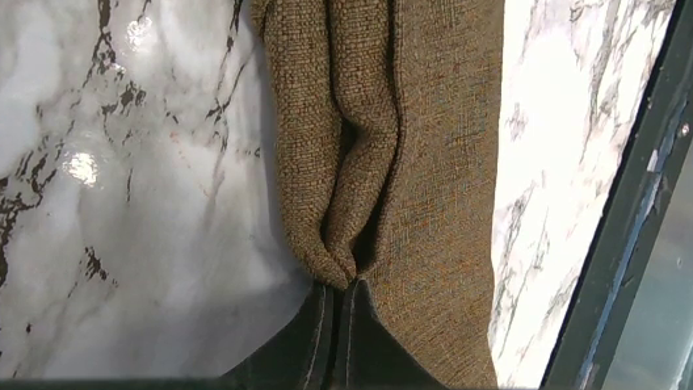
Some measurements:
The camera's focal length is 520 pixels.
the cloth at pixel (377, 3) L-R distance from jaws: Right 0.4 in
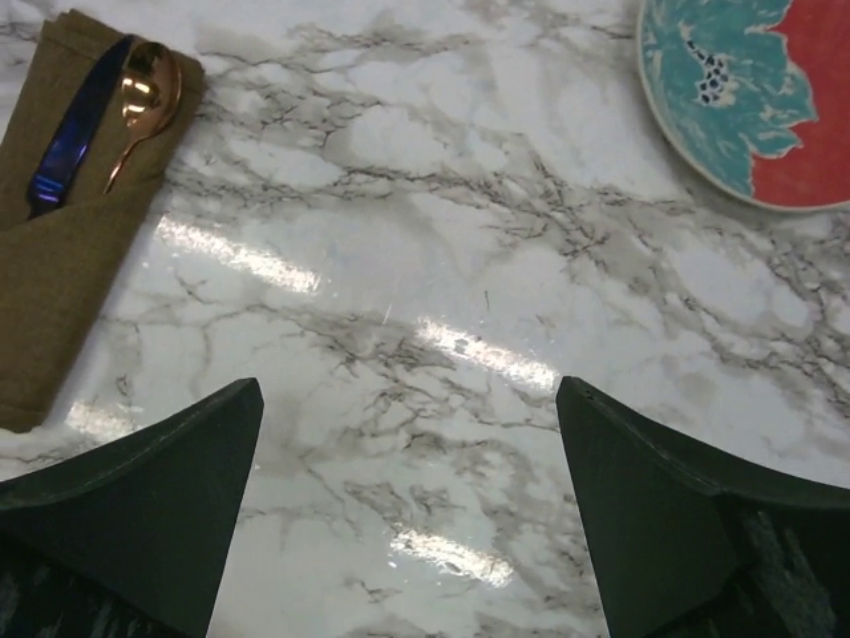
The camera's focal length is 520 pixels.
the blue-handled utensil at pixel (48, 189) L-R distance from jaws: Left 8.4 in
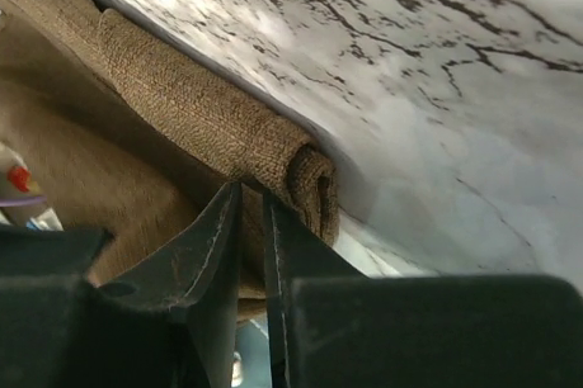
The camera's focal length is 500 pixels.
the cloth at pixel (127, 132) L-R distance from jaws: Left 1.9 in
